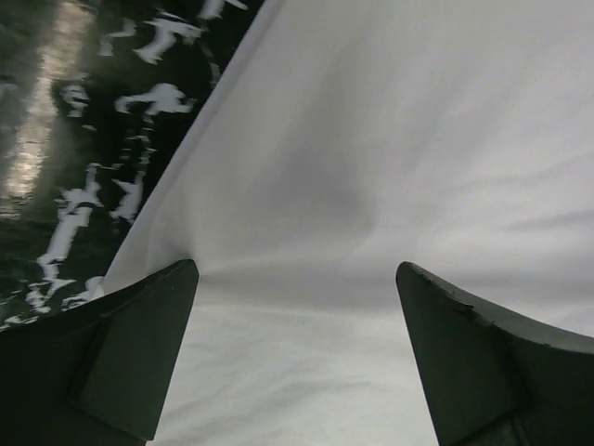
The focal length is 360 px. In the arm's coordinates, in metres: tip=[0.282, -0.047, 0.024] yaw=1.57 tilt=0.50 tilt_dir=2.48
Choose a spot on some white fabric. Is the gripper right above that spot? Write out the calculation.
White fabric: at (382, 134)
Where the gripper would land: (282, 252)
Error right in the image ≈ 0.044 m
Error up in the image ≈ 0.051 m
Image right, in the arm's axes = (cos(yaw), sin(yaw)) = (cos(1.57), sin(1.57)) = (0.001, 1.000)
Image up, in the arm's axes = (-sin(yaw), cos(yaw)) = (-1.000, 0.001)
Move = error right × image right + error up × image up = 0.044 × (0.001, 1.000) + 0.051 × (-1.000, 0.001) = (-0.051, 0.044) m
Goal = tip + move = (0.282, -0.047) + (-0.051, 0.044) = (0.231, -0.003) m
Distance to move = √((-0.051)² + 0.044²) = 0.067 m
Lined up (within 0.02 m)? 0.067 ≥ 0.02, so no
